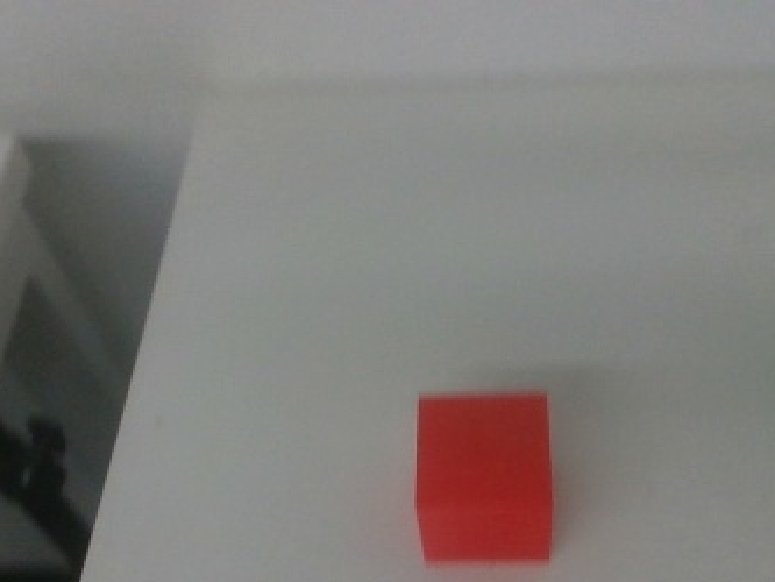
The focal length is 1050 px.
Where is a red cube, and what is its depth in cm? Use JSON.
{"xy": [482, 501], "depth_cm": 38.2}
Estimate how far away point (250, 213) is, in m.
0.554
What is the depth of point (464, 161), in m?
0.556
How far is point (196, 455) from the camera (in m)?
0.473
